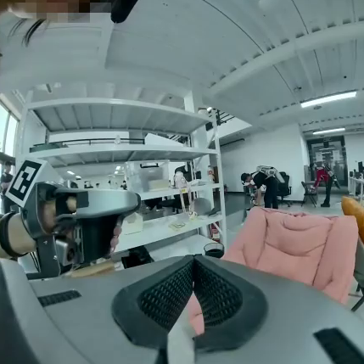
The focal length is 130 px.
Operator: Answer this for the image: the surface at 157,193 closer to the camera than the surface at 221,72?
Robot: yes
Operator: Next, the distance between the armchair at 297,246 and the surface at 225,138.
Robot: 17.1ft
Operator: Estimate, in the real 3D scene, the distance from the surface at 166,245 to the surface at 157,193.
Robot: 3.4ft
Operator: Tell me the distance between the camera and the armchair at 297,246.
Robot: 1.5ft
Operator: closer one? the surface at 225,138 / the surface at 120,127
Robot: the surface at 120,127
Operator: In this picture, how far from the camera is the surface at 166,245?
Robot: 5.9ft
